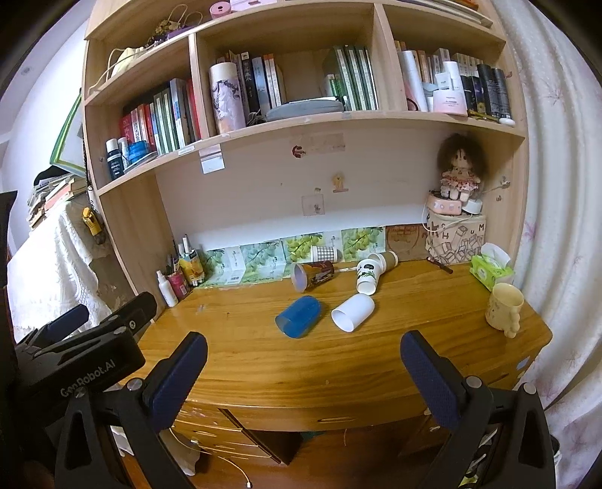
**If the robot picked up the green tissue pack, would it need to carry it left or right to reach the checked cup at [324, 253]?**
left

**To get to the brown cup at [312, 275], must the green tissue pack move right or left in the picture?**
left

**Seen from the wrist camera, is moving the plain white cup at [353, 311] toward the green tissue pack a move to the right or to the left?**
right

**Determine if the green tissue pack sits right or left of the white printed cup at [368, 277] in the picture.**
right

